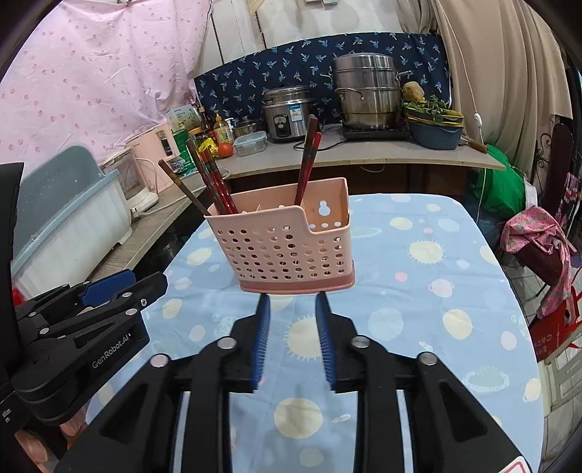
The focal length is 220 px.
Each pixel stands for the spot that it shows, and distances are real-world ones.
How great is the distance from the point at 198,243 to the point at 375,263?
0.405 m

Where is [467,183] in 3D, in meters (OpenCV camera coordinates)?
(0.757, -0.263, 0.732)

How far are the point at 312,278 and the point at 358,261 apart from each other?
9.2cm

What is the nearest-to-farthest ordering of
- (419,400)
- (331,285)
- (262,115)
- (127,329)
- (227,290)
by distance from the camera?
(419,400) → (127,329) → (331,285) → (227,290) → (262,115)

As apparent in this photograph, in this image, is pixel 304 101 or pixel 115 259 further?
pixel 304 101

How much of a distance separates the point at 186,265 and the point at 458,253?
54.0cm

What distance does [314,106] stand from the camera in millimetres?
889

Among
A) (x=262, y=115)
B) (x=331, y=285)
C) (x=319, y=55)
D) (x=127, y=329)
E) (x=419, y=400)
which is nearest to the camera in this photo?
(x=419, y=400)

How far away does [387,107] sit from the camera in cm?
70.4

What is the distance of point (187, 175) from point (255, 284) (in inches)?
25.32

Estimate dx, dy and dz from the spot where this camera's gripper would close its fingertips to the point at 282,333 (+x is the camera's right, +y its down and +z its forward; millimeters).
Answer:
(-15, 83, 158)

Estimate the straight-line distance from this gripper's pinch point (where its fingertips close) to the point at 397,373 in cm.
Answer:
7.5

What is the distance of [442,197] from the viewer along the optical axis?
460 millimetres

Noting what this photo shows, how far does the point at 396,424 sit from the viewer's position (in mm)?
39

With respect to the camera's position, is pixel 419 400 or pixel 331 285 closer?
pixel 419 400

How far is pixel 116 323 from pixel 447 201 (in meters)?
0.600

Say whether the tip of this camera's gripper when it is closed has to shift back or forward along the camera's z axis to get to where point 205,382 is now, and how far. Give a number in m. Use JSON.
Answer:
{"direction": "back", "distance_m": 0.072}

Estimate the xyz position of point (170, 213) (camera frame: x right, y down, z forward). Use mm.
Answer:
(-329, -83, 541)

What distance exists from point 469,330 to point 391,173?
0.675 meters

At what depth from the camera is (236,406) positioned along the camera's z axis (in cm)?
21.4

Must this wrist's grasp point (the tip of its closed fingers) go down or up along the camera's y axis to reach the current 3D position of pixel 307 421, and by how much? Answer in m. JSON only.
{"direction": "down", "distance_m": 0.155}

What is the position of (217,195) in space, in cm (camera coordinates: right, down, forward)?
(-11.0, -7.1, 31.3)

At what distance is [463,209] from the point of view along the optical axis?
411 mm

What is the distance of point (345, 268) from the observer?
0.306 m

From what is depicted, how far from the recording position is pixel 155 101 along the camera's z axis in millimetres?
821

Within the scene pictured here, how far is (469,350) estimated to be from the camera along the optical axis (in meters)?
0.191
